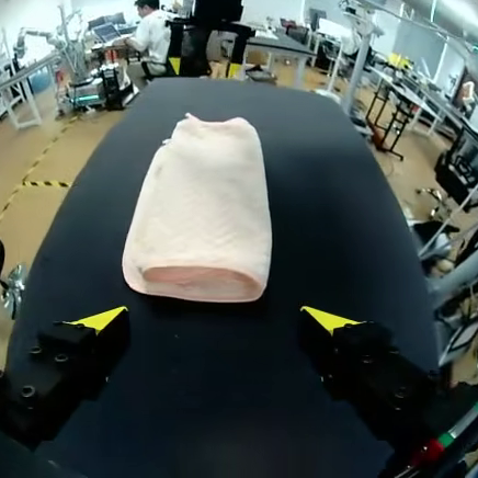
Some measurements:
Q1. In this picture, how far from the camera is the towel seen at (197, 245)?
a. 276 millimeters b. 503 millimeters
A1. a

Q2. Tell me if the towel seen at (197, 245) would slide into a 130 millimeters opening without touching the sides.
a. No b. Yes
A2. a

